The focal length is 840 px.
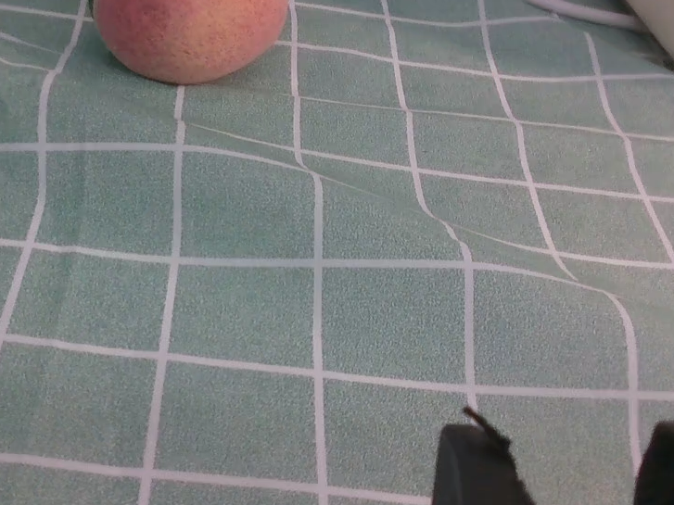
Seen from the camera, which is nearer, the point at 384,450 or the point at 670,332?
the point at 384,450

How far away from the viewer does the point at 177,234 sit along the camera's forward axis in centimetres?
26.8

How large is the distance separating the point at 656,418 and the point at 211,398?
0.134m

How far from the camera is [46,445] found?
208 millimetres

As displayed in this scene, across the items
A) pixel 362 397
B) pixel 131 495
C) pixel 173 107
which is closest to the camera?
pixel 131 495

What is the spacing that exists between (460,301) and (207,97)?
0.428 feet

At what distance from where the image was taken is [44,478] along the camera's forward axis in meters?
0.201

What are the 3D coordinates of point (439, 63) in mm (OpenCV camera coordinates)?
(47, -87, 398)

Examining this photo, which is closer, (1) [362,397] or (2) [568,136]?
(1) [362,397]

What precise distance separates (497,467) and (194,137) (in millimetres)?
206

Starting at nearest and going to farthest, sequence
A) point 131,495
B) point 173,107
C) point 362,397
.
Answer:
point 131,495 → point 362,397 → point 173,107

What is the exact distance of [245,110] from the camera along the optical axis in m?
0.329

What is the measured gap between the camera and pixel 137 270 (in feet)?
0.842

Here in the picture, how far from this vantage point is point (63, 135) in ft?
0.895

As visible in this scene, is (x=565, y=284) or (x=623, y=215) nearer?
(x=565, y=284)

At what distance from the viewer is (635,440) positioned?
0.854 feet

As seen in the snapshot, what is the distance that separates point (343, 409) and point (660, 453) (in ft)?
0.442

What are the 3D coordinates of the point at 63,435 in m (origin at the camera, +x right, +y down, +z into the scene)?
(-0.071, 0.048, 0.211)

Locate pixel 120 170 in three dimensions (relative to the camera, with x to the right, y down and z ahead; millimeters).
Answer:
(-72, -27, 272)

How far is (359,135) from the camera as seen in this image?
13.29 inches

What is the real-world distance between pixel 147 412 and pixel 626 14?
344mm

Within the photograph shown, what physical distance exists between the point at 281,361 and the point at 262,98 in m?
0.129

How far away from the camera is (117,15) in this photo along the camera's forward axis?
0.998ft
